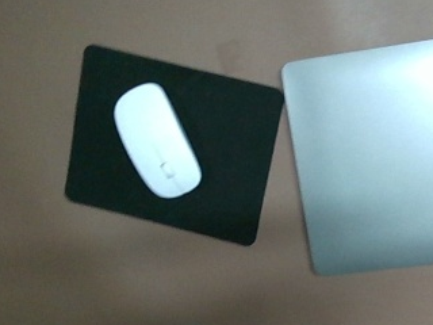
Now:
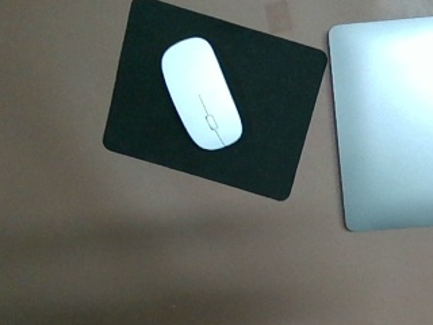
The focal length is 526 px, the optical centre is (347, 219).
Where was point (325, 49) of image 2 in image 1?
[280, 87]
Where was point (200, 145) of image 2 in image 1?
[159, 194]
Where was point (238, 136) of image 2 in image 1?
[197, 182]
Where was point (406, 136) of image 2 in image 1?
[371, 173]
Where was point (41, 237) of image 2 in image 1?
[12, 292]
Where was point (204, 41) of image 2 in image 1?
[158, 86]
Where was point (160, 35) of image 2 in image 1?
[113, 83]
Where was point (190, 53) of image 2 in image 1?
[143, 100]
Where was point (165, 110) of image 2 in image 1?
[124, 159]
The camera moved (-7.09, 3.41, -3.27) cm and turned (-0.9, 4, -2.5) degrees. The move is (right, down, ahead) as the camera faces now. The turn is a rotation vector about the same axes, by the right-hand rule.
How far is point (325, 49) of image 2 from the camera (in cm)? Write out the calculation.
Match in image 1: (280, 87)
Lens distortion: small
Without the rotation = (280, 87) rotated by (0.9, -4, 2.5) degrees = (248, 73)
Parallax in x = 248 − 325 = -77 px
Pixels from centre = 248 − 347 = -99 px
Depth = (focal length × move right − pixels from centre × move ahead) / parallax = (526 × (-7.09) − (-99) × (-3.27)) / (-77) = (-3729.34 − 323.73) / (-77) = -4053.07 / (-77) = 52.6 cm
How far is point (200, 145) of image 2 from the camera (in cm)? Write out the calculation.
Match in image 1: (159, 194)
Lens distortion: small
Without the rotation = (159, 194) rotated by (0.9, -4, 2.5) degrees = (118, 176)
Parallax in x = 118 − 200 = -82 px
Pixels from centre = 118 − 347 = -229 px
Depth = (focal length × move right − pixels from centre × move ahead) / parallax = (526 × (-7.09) − (-229) × (-3.27)) / (-82) = (-3729.34 − 748.83) / (-82) = -4478.17 / (-82) = 54.6 cm
